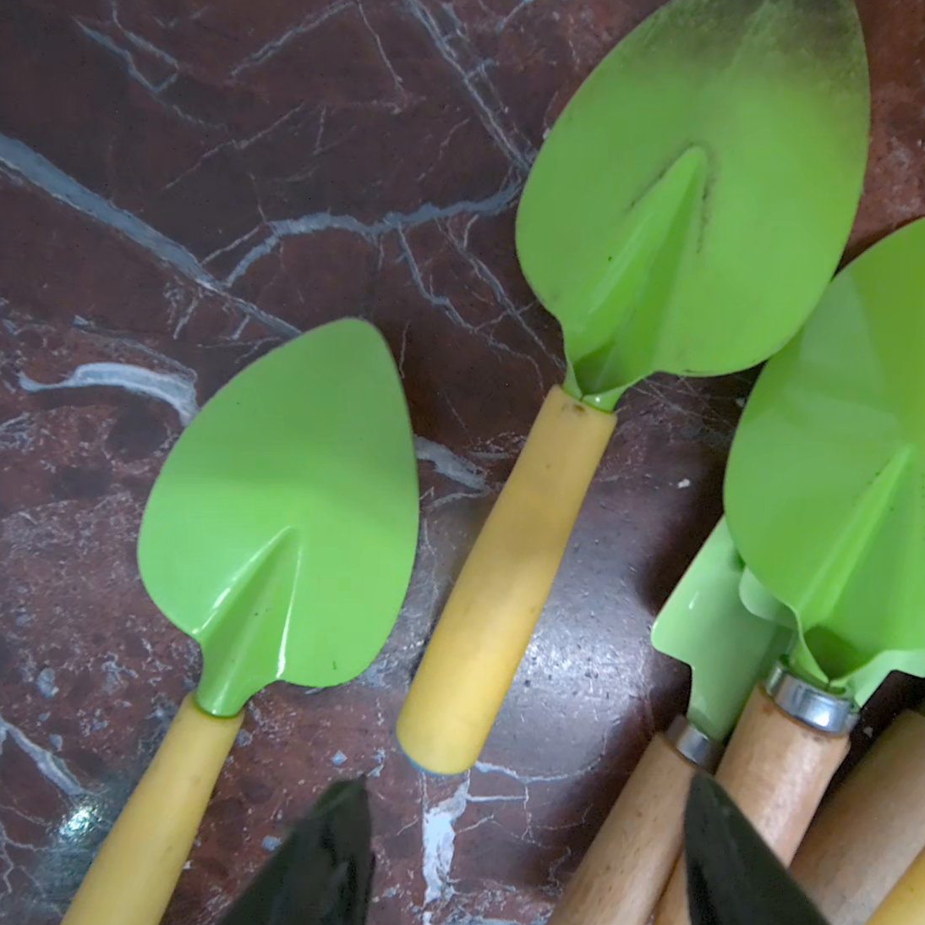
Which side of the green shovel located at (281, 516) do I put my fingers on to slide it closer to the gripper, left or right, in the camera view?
left

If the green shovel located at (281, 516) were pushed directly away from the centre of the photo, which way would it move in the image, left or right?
left

